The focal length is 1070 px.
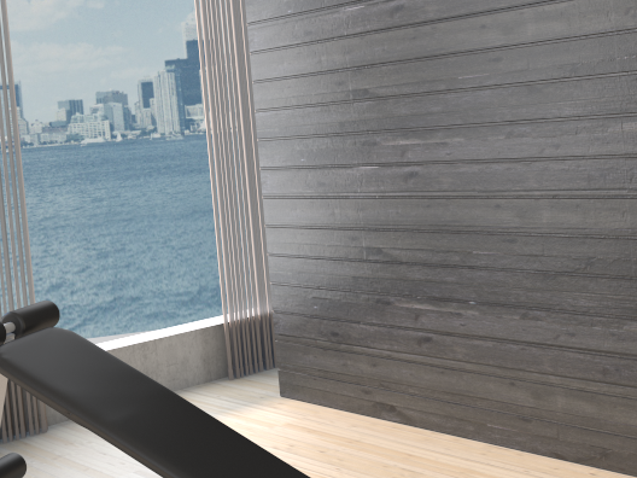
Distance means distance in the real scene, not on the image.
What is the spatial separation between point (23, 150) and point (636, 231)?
31213 mm

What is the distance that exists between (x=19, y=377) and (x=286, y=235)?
1.97m

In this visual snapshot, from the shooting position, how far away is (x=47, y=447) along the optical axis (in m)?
4.38

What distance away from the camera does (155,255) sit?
111ft

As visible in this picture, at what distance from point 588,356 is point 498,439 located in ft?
1.77

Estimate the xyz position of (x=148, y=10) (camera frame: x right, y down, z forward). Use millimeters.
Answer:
(-5252, -7081, 32935)

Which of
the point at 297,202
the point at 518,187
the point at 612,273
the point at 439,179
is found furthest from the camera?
the point at 297,202

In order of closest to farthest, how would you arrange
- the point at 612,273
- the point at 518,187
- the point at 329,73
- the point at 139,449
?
the point at 139,449, the point at 612,273, the point at 518,187, the point at 329,73

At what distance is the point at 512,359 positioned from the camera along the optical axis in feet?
12.2

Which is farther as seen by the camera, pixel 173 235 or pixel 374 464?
pixel 173 235

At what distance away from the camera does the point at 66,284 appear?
33.3 meters

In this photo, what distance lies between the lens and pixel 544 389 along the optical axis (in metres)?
3.62

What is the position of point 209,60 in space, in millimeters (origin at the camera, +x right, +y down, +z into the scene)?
(-518, -844, 5049)

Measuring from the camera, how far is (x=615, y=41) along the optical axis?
10.5 ft

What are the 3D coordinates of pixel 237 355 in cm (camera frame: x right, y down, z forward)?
(-39, 55, 521)

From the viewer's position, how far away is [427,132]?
3.87 meters

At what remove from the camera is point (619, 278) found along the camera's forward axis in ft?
10.9

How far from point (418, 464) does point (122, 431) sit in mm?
1338

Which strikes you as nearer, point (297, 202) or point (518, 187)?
point (518, 187)

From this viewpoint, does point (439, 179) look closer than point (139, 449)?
No

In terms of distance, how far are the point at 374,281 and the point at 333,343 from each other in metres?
0.39

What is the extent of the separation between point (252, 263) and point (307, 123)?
3.52ft

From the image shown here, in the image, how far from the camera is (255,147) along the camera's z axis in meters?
5.24
